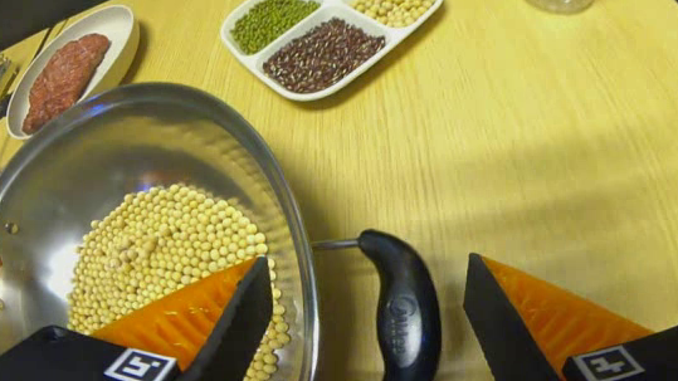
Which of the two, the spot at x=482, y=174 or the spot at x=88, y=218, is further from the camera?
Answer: the spot at x=88, y=218
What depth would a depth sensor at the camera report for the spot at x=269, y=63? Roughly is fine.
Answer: 281 millimeters
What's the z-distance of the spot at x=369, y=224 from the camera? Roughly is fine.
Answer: 218 millimeters
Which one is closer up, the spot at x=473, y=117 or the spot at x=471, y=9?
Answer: the spot at x=473, y=117
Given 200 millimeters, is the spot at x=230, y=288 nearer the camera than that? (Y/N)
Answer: Y
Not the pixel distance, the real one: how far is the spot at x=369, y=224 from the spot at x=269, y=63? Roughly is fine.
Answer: 156 millimeters
